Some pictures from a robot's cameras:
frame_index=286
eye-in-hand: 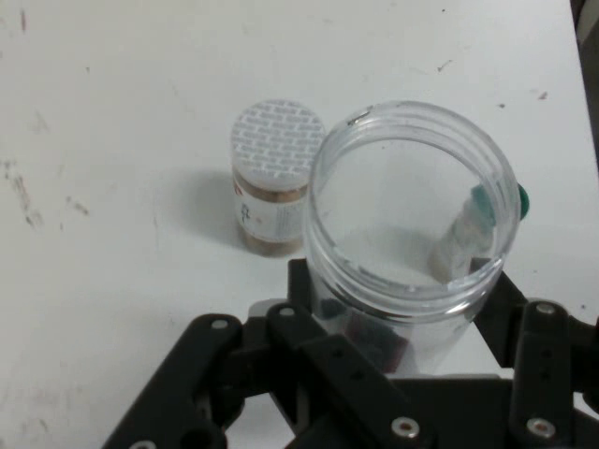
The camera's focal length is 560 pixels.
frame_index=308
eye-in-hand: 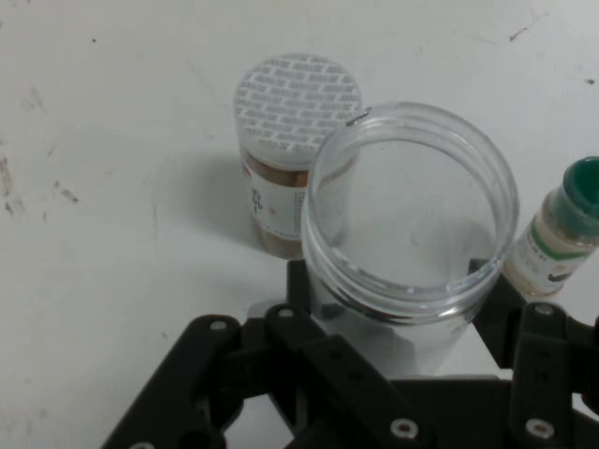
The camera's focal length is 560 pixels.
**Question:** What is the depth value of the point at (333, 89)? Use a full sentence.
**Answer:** From the look of it, the point at (333, 89) is 285 millimetres from the camera.

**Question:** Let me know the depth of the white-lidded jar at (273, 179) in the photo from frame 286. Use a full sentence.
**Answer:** Looking through the camera, the white-lidded jar at (273, 179) in the photo from frame 286 is about 359 millimetres away.

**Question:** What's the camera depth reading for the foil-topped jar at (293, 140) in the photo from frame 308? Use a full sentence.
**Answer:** From where the picture was taken, the foil-topped jar at (293, 140) in the photo from frame 308 is about 270 millimetres away.

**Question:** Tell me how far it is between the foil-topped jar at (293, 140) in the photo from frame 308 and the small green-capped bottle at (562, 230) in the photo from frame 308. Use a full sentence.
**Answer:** The 3D distance between the foil-topped jar at (293, 140) in the photo from frame 308 and the small green-capped bottle at (562, 230) in the photo from frame 308 comes to 145 millimetres.

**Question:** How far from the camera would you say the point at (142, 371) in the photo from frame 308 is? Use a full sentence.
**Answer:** The camera is separated from the point at (142, 371) in the photo from frame 308 by 335 millimetres.

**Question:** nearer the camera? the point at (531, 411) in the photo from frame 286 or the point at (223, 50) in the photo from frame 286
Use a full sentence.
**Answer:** Depth-wise, of the point at (531, 411) in the photo from frame 286 and the point at (223, 50) in the photo from frame 286, the nearer is the point at (531, 411) in the photo from frame 286.

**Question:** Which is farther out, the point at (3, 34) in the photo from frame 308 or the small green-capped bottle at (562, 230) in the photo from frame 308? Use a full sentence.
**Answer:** Of the point at (3, 34) in the photo from frame 308 and the small green-capped bottle at (562, 230) in the photo from frame 308, the one with the larger depth is the point at (3, 34) in the photo from frame 308.

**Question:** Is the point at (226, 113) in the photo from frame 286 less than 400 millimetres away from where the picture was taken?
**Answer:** Nope.

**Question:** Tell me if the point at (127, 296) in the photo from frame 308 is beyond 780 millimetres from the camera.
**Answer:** Nope.

